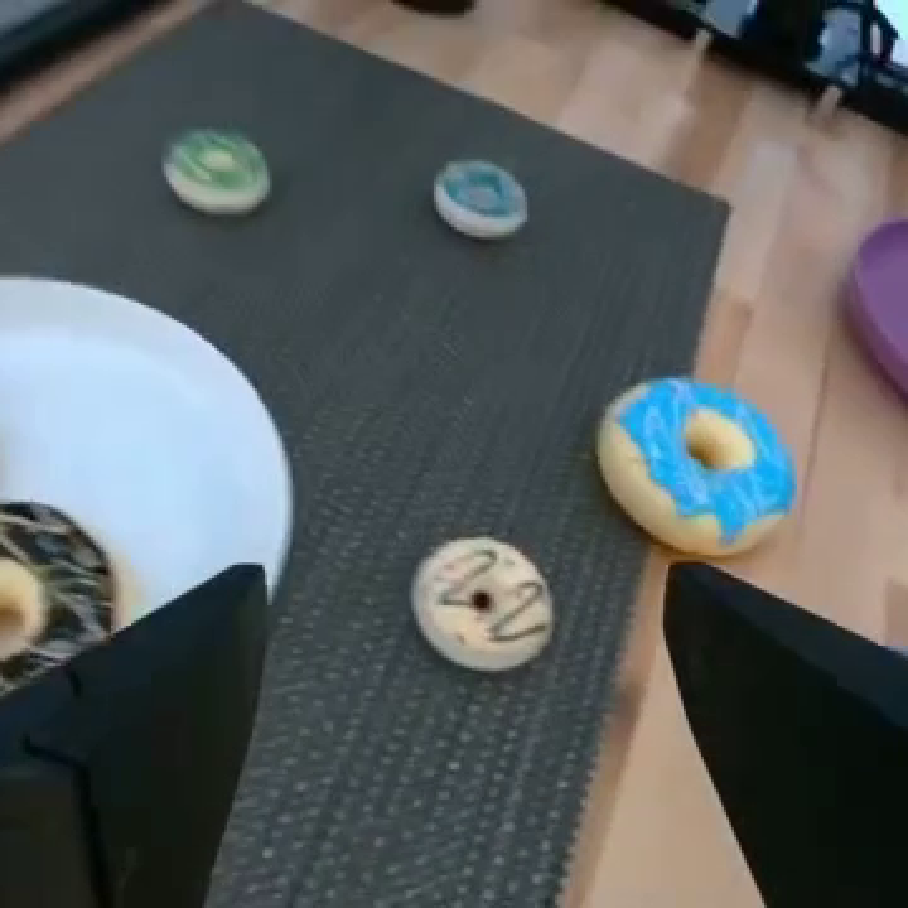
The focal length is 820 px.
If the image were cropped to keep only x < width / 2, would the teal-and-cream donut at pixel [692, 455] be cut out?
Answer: Yes.
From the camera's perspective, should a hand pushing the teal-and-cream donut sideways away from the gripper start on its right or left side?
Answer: Left.
